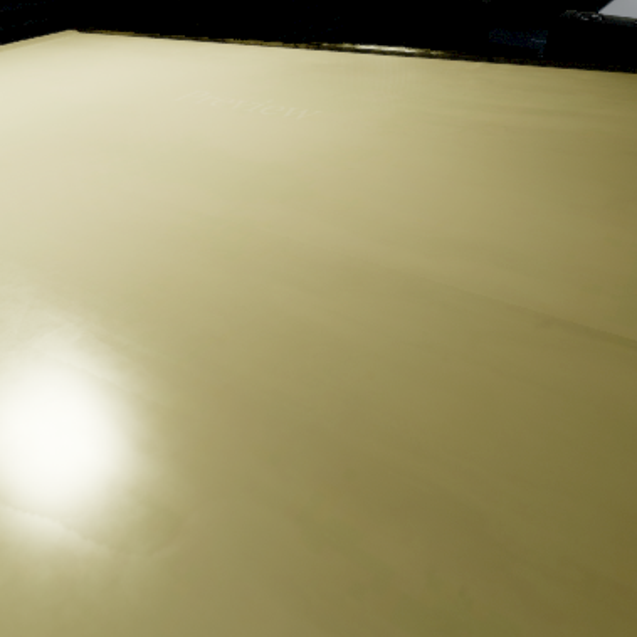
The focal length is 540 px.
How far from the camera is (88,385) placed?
2.69 feet

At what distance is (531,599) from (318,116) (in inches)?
59.1

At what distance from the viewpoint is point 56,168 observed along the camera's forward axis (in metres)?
1.52

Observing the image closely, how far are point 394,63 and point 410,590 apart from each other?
212 cm

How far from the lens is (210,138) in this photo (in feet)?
5.31

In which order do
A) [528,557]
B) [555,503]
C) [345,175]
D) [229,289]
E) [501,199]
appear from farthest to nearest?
[345,175]
[501,199]
[229,289]
[555,503]
[528,557]

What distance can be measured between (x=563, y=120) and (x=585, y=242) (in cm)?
70

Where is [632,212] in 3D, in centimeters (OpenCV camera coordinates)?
(65, -22, 108)

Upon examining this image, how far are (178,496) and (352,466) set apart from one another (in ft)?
0.68

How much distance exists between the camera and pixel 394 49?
7.45 ft

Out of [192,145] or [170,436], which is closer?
[170,436]

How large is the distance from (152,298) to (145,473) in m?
0.38

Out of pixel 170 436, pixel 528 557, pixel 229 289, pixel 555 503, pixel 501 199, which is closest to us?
pixel 528 557

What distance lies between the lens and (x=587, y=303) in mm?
871

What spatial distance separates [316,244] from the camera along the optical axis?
1.08 meters

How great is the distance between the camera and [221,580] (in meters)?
0.58

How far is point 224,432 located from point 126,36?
3.26 m

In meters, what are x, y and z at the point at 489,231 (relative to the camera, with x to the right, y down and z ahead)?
(0.35, -0.18, 1.07)

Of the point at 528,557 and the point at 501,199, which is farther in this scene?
the point at 501,199

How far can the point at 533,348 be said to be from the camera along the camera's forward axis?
2.63ft

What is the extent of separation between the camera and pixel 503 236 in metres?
1.05

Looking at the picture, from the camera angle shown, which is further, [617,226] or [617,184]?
[617,184]

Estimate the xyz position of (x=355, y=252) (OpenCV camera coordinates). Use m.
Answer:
(0.07, -0.13, 1.04)
